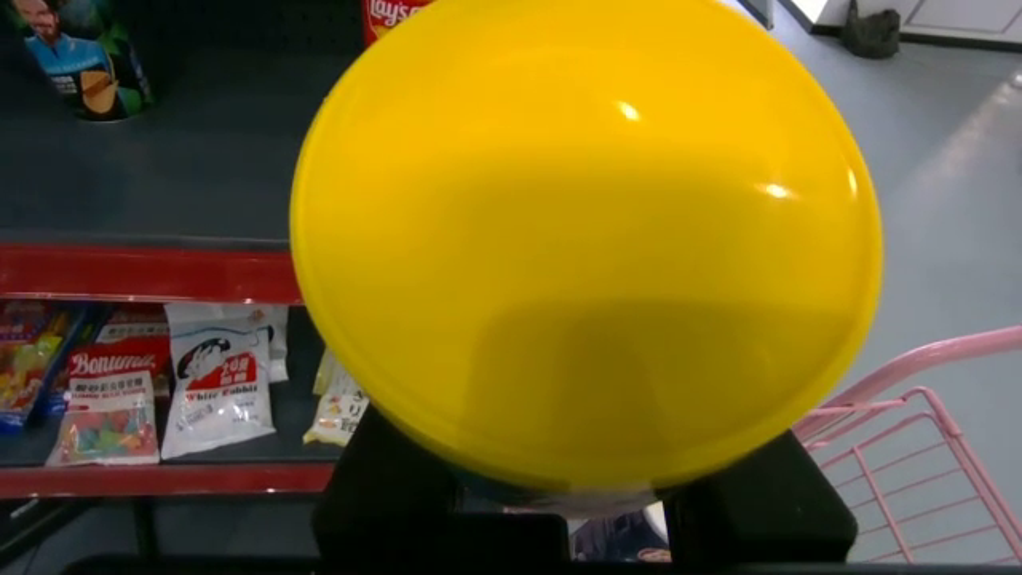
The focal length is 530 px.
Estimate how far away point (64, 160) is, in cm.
40.4
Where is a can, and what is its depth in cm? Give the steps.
Location: (80, 47)
Endpoints: (43, 70), (124, 30)
Span in pixels = √((124 − 43)² + (70 − 30)²) = 90 px
Physical span ≈ 6.5 cm
Distance = focal length × physical span ÷ span in pixels = 530 × 6.5 ÷ 90 = 38.3 cm
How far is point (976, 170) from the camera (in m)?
2.264
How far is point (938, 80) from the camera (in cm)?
275.3
